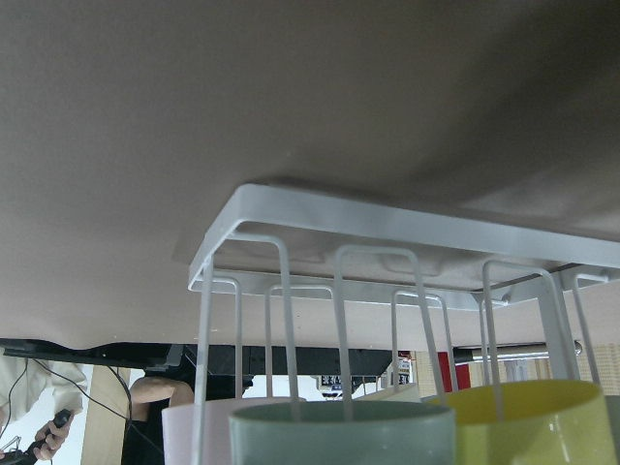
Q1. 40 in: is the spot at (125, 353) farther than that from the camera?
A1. no

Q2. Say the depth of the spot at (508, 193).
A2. 7.0 in

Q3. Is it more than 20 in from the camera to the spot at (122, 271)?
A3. no

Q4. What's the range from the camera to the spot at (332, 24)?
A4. 3.7 in

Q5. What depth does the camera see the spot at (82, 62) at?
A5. 4.1 in

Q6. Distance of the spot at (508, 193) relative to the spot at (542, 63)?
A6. 3.1 in

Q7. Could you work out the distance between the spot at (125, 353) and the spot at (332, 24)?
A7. 28.7 in

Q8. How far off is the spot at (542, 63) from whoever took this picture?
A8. 4.2 in

